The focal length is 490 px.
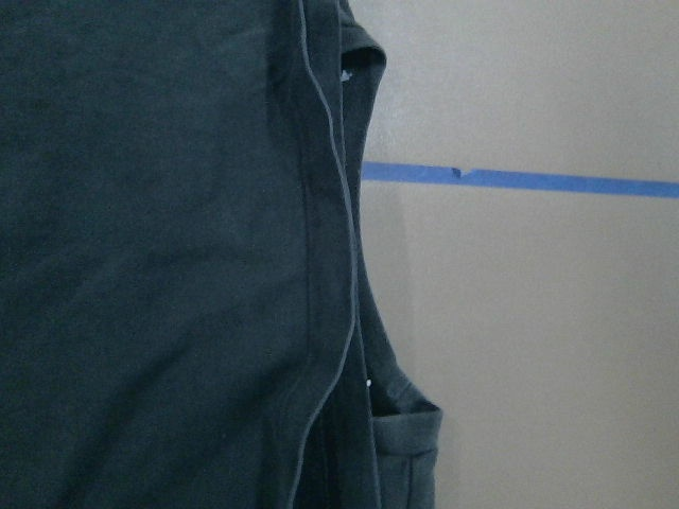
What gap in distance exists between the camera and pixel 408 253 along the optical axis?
0.782 feet

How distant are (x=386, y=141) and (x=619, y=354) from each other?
0.162 metres

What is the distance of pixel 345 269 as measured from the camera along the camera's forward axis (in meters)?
0.209

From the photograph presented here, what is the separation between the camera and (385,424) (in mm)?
204

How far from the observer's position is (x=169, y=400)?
0.192m

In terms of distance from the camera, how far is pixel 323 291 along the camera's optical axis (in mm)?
210

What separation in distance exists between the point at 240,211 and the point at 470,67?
15.7 centimetres

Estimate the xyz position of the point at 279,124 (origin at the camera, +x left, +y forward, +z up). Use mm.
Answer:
(29, 232, 61)

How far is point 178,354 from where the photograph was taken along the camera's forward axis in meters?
0.197

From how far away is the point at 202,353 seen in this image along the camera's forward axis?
199mm

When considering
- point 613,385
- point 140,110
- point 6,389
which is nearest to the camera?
point 6,389

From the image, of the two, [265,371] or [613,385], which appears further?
[613,385]

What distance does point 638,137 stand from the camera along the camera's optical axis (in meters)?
0.292

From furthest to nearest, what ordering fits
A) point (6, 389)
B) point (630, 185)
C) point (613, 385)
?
point (630, 185) > point (613, 385) > point (6, 389)

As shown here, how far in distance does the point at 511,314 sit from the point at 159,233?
0.170 meters

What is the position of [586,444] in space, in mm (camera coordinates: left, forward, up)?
(-118, 236, -93)

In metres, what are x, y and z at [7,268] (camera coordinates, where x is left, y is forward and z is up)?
(0.130, 0.191, -0.006)

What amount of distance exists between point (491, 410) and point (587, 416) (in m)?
0.052

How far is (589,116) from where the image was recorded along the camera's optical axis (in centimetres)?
28.7

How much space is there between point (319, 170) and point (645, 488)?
0.724ft

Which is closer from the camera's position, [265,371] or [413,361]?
[265,371]

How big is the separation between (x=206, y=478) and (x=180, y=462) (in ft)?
0.038

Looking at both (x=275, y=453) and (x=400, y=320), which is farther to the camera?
(x=400, y=320)
